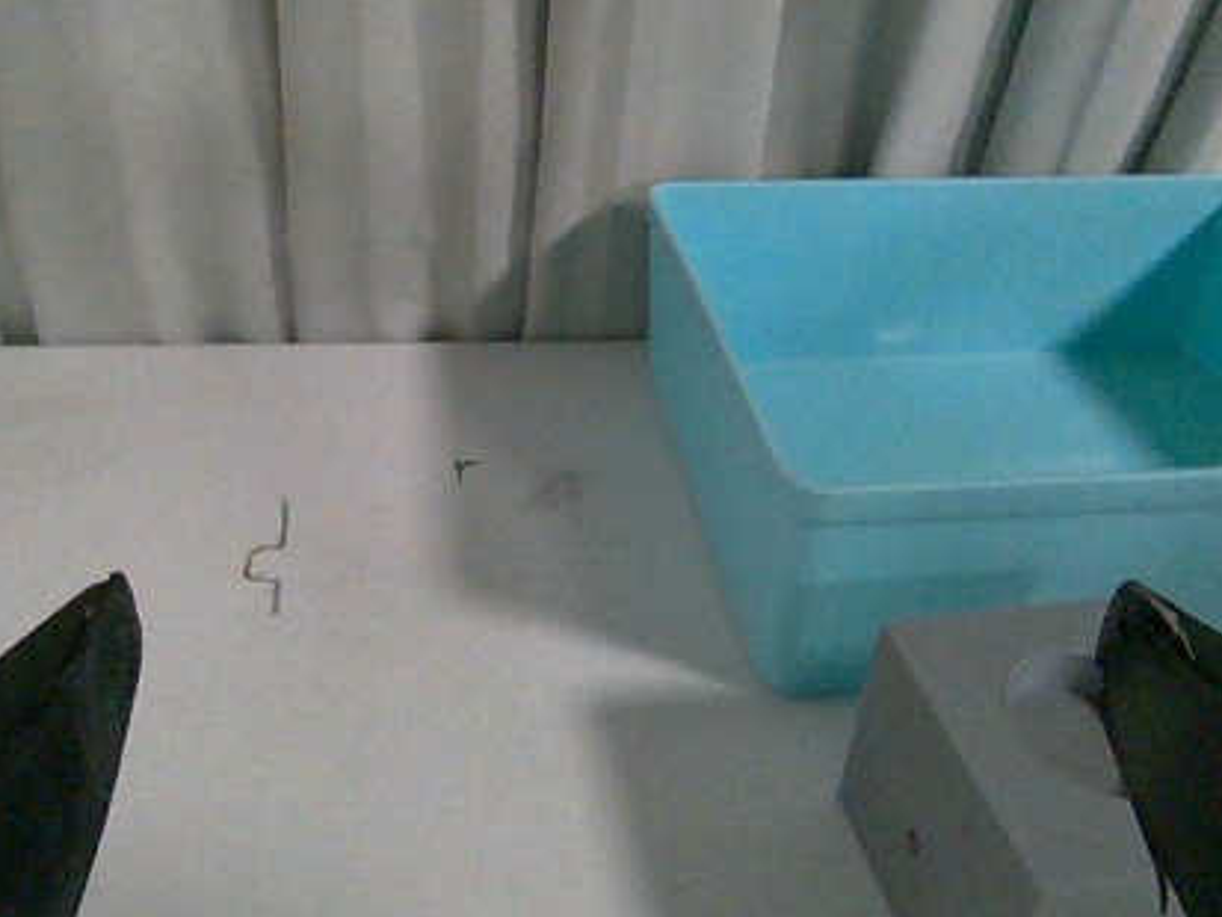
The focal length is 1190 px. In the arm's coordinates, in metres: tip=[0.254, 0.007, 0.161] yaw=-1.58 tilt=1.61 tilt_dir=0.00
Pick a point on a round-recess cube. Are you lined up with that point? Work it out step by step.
Round-recess cube: at (992, 859)
Going straight down, the gripper lands: below the image
Offset right in the image ≈ 0.123 m
Offset up in the image ≈ 0.117 m
Image right, in the arm's axes = (cos(yaw), sin(yaw)) = (cos(-1.58), sin(-1.58)) = (-0.009, -1.000)
Image up, in the arm's axes = (-sin(yaw), cos(yaw)) = (1.000, -0.009)
Move = offset right · image right + offset up · image up = 0.123 · (-0.009, -1.000) + 0.117 · (1.000, -0.009) = (0.116, -0.124) m
New position = tip + move = (0.254, 0.007) + (0.116, -0.124) = (0.370, -0.117) m
Length of the move = √(0.116² + (-0.124)²) = 0.170 m
Lined up (within 0.02 m)? 0.170 ≥ 0.02, so no
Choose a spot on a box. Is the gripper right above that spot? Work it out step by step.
Box: at (963, 504)
Going straight down, the gripper lands: below the image
Offset right in the image ≈ 0.143 m
Offset up in the image ≈ 0.218 m
Image right, in the arm's axes = (cos(yaw), sin(yaw)) = (cos(-1.58), sin(-1.58)) = (-0.009, -1.000)
Image up, in the arm's axes = (-sin(yaw), cos(yaw)) = (1.000, -0.009)
Move = offset right · image right + offset up · image up = 0.143 · (-0.009, -1.000) + 0.218 · (1.000, -0.009) = (0.217, -0.145) m
New position = tip + move = (0.254, 0.007) + (0.217, -0.145) = (0.471, -0.138) m
Length of the move = √(0.217² + (-0.145)²) = 0.261 m
Lined up (within 0.02 m)? 0.261 ≥ 0.02, so no
